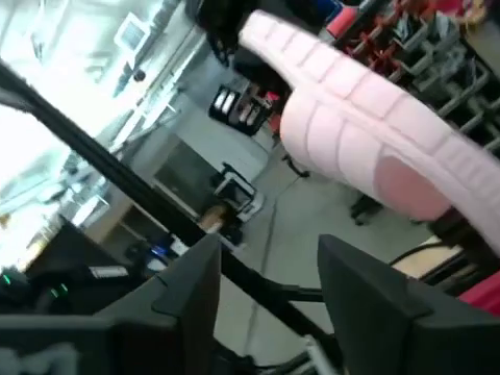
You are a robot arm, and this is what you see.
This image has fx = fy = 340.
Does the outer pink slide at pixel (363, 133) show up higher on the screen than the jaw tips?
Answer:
yes
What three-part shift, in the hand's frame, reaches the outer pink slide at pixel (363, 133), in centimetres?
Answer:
right 5.0 cm, up 2.4 cm and forward 6.3 cm
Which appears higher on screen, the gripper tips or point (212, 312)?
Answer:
the gripper tips
